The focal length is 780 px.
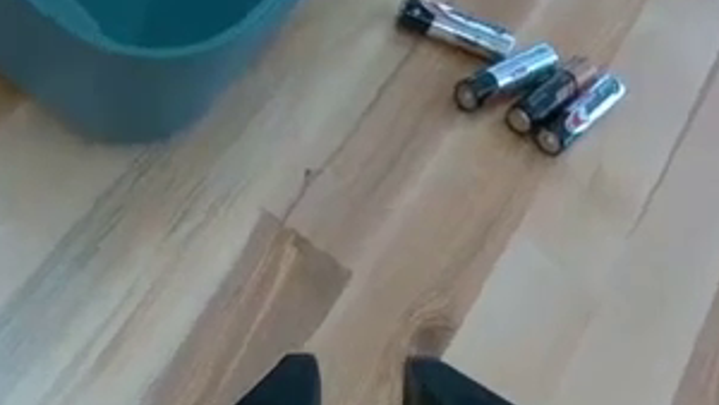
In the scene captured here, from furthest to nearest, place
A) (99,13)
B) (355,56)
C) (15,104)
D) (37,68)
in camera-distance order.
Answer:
(355,56), (99,13), (15,104), (37,68)

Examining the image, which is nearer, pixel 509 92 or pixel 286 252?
pixel 286 252

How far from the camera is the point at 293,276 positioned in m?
0.28

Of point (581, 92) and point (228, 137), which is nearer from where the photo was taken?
point (228, 137)

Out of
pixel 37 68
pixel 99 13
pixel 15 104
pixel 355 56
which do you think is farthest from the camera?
pixel 355 56

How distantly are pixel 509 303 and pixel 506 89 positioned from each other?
9.1 cm

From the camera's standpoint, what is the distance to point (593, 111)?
0.34 metres

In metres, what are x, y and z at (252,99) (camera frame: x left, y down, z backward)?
(0.041, -0.039, -0.299)

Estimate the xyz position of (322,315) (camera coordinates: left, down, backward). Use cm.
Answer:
(1.3, 4.0, -27.2)

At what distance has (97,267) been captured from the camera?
25.1 cm

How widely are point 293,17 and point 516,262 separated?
13.3cm

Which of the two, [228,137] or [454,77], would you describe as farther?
[454,77]

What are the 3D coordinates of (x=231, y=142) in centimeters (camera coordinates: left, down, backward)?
(4.8, -2.2, -28.9)

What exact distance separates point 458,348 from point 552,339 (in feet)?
0.13

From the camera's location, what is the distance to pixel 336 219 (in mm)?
290

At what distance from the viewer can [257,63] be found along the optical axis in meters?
0.31

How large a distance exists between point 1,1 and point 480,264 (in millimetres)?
190

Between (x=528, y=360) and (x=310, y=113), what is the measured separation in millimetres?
125

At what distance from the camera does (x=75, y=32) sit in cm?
19.8

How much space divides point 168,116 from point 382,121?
9.8cm

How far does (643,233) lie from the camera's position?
33.8 cm

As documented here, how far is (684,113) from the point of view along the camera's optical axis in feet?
1.24

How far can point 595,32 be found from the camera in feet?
1.25
